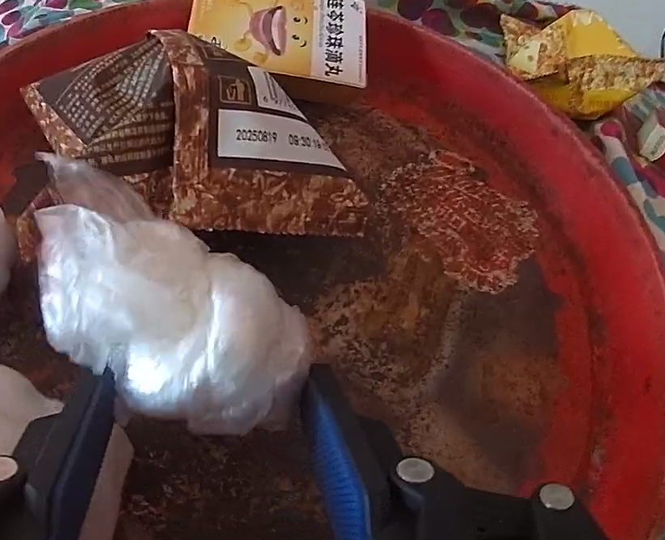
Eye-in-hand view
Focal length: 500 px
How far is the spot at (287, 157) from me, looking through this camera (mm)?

approximately 151 millimeters

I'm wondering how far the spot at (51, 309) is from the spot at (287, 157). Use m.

approximately 0.08 meters

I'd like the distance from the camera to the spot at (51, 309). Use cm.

approximately 11 centimeters

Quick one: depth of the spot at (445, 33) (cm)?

approximately 33 centimeters

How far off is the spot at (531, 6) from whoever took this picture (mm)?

approximately 343 millimeters

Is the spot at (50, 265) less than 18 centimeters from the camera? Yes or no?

yes

